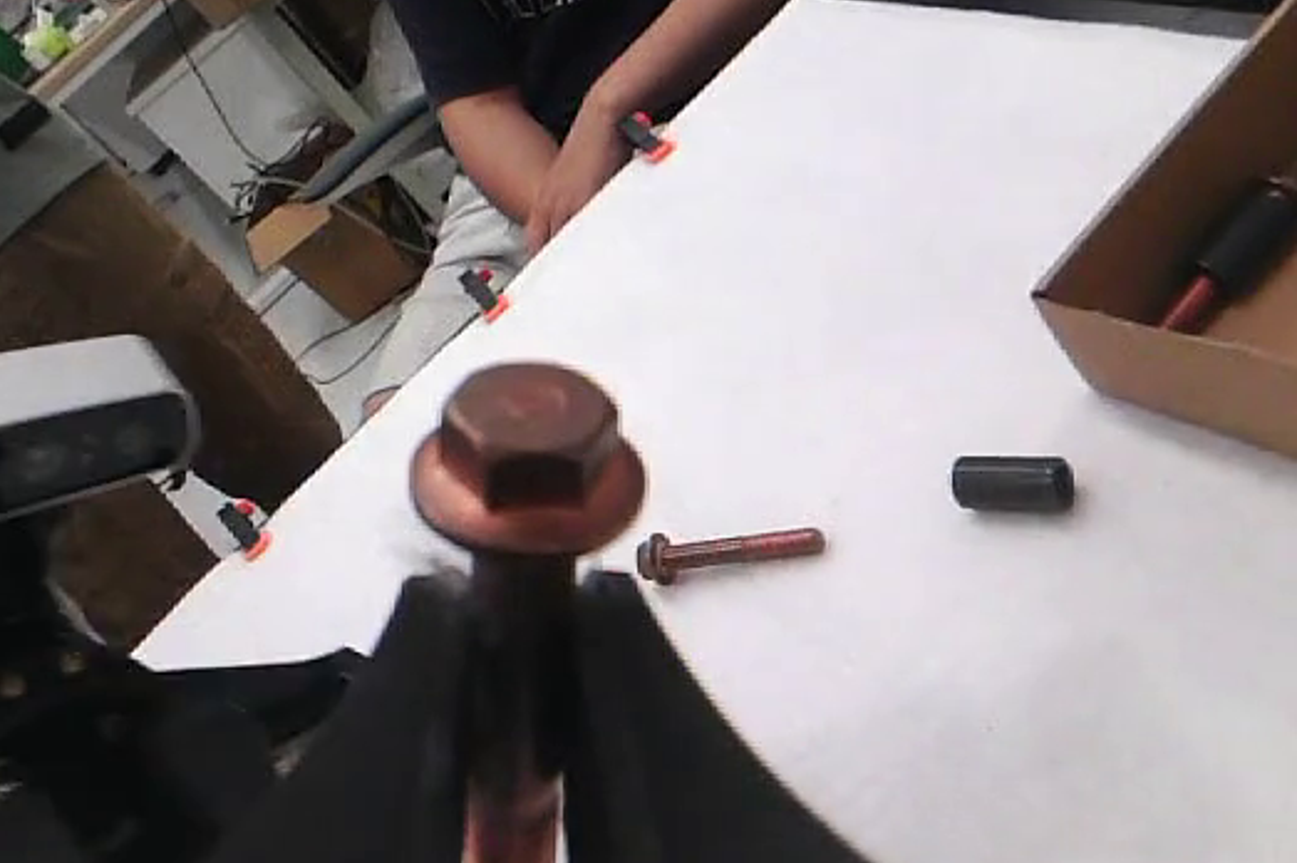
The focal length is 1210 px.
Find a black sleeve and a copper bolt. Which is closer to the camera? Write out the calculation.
Black sleeve: pixel (457, 40), depth ≈ 103.4 cm
Copper bolt: pixel (660, 561), depth ≈ 44.0 cm
Depths: 44.0 < 103.4
Answer: copper bolt
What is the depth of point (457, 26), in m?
1.032
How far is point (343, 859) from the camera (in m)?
0.069
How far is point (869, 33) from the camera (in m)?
0.613
